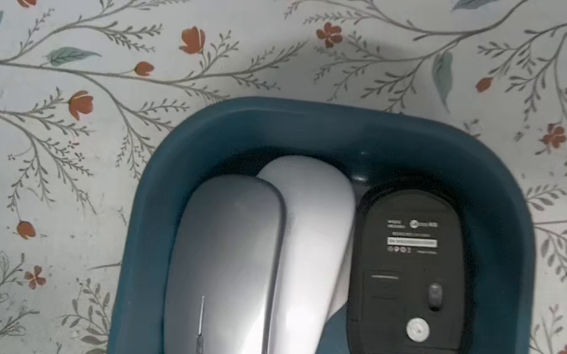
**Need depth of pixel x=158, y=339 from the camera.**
About 19.0 cm.

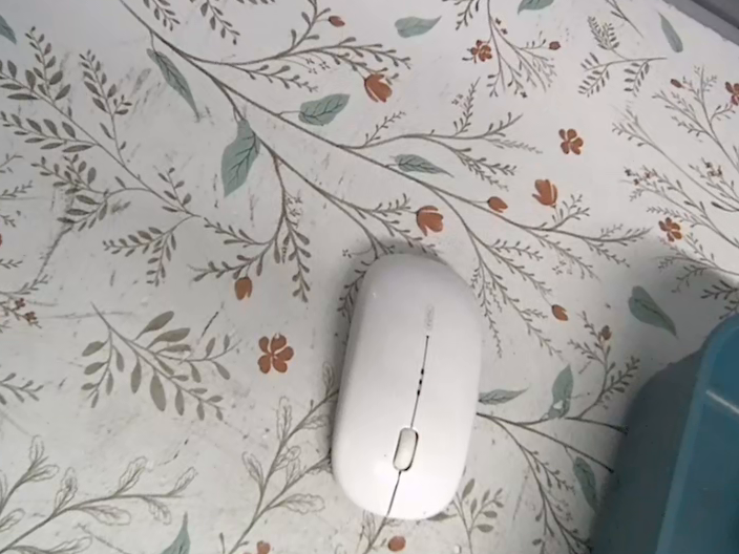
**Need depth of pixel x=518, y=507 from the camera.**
About 31.9 cm.

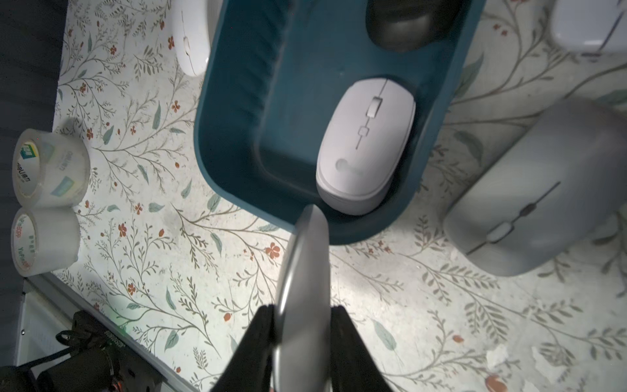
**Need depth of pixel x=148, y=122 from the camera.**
About 29.2 cm.

